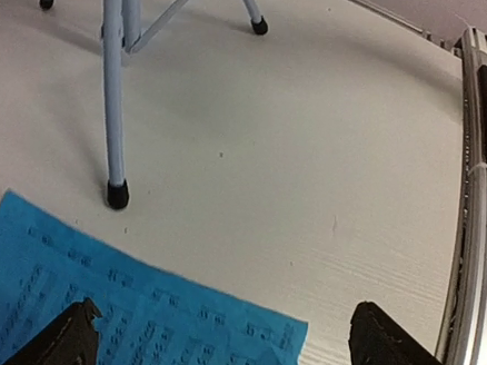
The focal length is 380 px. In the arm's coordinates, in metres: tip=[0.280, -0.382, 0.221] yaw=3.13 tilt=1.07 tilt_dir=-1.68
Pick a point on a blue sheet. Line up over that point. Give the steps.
Blue sheet: pixel (181, 342)
Spot straight below the gripper: (179, 350)
Offset right in the image ≈ 0.001 m
Offset up in the image ≈ 0.007 m
Image right, in the arm's axes = (cos(yaw), sin(yaw)) = (cos(3.13), sin(3.13)) = (-1.000, 0.012)
Image up, in the arm's axes = (-sin(yaw), cos(yaw)) = (-0.012, -1.000)
Move = offset right * image right + offset up * image up = 0.001 * (-1.000, 0.012) + 0.007 * (-0.012, -1.000) = (-0.001, -0.007) m
Target = tip + move = (0.280, -0.382) + (-0.001, -0.007) = (0.279, -0.389) m
Length of the move = sqrt((-0.001)^2 + (-0.007)^2) = 0.007 m
Lined up already (within 0.02 m)? 0.007 < 0.02, so yes
